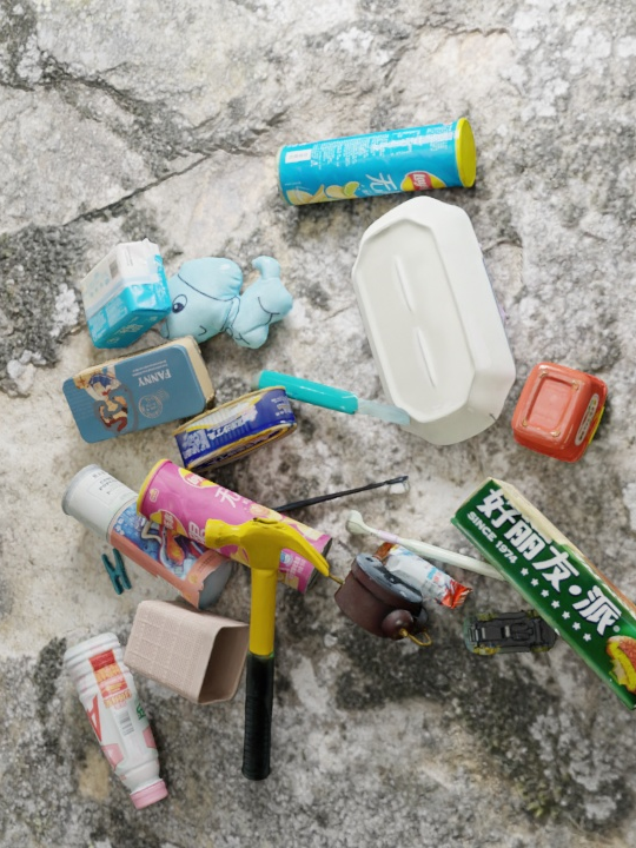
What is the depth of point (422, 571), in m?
1.10
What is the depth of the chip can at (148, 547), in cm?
125.6
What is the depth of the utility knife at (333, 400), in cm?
119.1
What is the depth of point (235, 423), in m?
1.20
